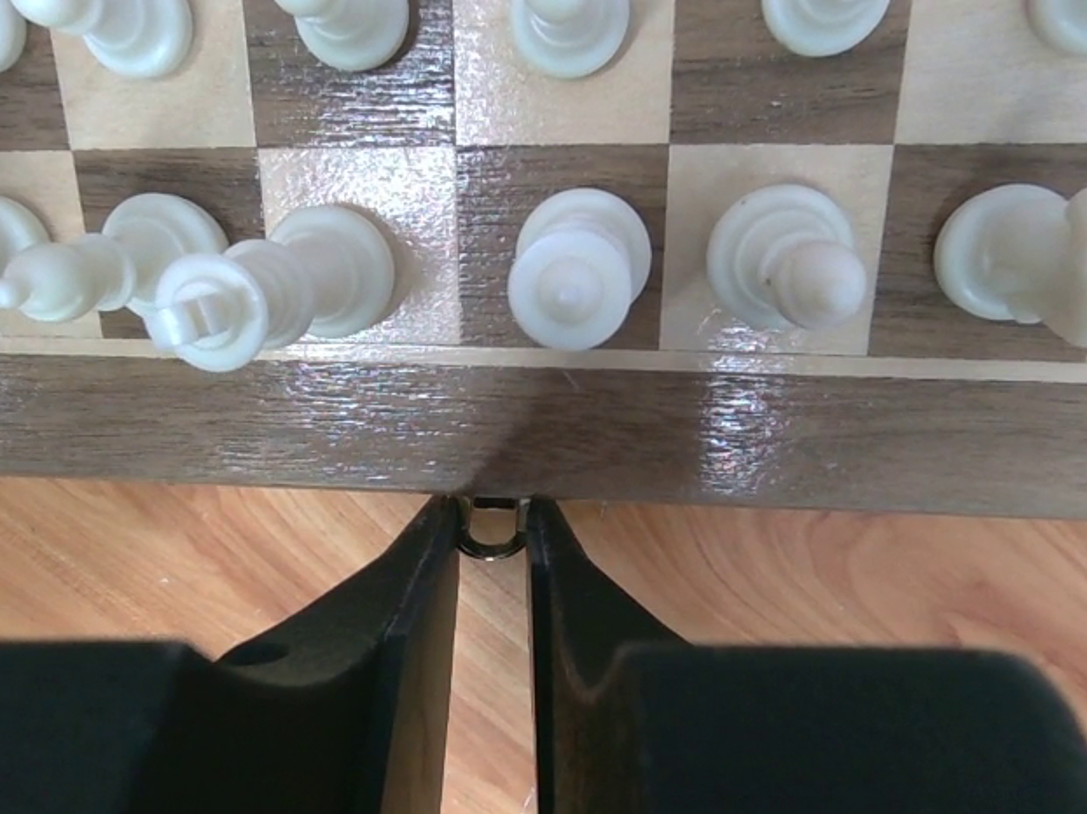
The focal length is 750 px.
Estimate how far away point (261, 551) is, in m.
0.162
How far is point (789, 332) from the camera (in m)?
0.110
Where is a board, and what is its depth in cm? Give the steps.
Position in the image: (925, 409)
Edge pixels: (531, 74), (531, 491)
Apparent size = 491 − 74 = 417 px
Physical size ≈ 6.3 cm
Depth = focal length × physical size / apparent size = 750 × 6.3 / 417 = 11.3 cm
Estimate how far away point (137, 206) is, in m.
0.111
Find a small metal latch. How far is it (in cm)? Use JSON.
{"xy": [483, 551], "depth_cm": 14.3}
